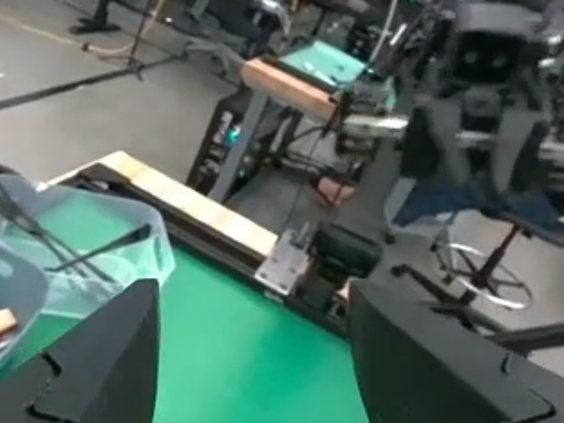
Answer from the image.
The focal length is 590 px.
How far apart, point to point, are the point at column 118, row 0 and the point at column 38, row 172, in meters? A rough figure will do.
3.2 meters
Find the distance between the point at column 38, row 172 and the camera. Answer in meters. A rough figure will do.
2.4 meters
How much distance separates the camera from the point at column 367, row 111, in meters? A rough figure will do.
0.4 meters
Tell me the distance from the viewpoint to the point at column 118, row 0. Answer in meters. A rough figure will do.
5.1 meters
